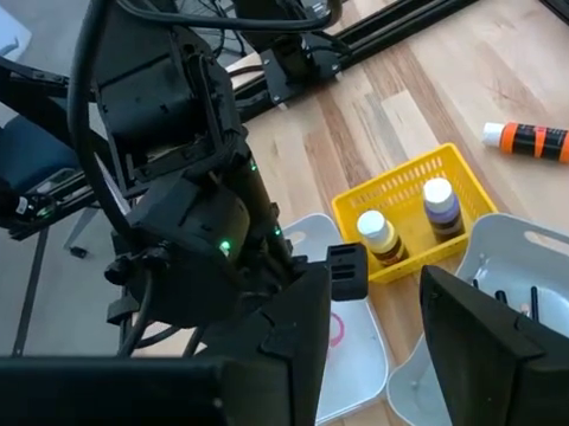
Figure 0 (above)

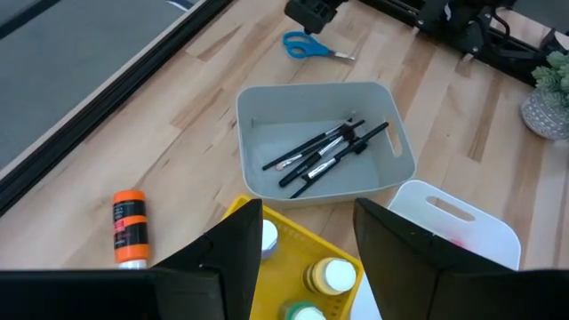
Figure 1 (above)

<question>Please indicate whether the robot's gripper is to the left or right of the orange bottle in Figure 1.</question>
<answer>right</answer>
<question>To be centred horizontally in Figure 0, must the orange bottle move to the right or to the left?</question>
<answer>left</answer>
